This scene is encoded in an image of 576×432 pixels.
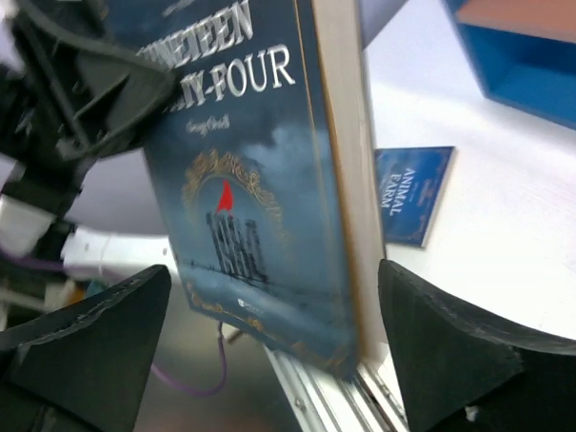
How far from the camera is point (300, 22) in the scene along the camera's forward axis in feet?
0.428

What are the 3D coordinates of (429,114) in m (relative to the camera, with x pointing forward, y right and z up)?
(0.539, 0.203, 0.145)

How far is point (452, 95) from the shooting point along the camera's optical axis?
1.734 feet

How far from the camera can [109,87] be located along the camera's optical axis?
0.673ft

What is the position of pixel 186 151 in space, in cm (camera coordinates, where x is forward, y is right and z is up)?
(19.6, -5.3, 3.3)

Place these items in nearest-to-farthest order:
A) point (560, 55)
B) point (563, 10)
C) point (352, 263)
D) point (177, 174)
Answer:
point (352, 263)
point (177, 174)
point (563, 10)
point (560, 55)

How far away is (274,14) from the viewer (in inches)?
5.29

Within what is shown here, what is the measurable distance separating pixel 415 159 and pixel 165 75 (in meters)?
0.401

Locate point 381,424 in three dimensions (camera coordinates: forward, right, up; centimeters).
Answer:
(39.2, 9.9, -22.2)

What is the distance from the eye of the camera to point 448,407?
0.289 ft

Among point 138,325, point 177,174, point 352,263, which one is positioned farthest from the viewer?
point 177,174

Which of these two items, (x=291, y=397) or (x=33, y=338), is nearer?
(x=33, y=338)

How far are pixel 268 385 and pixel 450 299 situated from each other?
46.1 cm

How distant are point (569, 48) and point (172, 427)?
748 millimetres

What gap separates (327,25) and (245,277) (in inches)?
4.98

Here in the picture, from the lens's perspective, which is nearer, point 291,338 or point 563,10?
point 291,338

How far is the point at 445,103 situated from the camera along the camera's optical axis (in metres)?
0.531

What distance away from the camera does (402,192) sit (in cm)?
49.9

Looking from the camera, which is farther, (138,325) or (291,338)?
(291,338)

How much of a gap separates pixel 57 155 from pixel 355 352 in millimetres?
274

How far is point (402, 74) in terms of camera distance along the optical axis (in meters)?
0.613

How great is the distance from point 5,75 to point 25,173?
0.269 ft

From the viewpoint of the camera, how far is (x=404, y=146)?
0.543m
